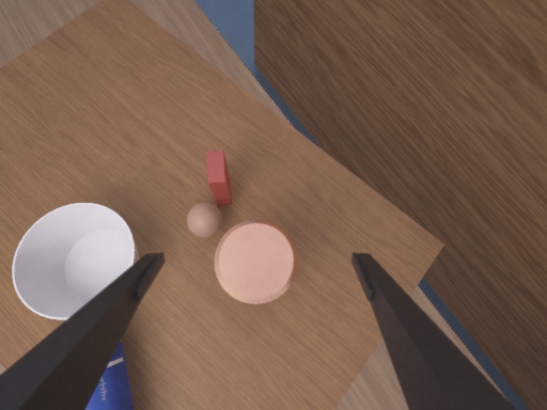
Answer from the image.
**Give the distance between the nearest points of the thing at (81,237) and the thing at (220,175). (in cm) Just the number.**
8.8

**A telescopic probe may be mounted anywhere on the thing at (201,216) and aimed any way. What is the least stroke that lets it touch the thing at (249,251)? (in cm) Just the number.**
3.0

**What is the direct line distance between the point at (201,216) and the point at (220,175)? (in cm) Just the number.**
5.6

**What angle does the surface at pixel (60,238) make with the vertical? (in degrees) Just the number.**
16

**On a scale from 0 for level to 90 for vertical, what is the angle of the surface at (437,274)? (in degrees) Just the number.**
90

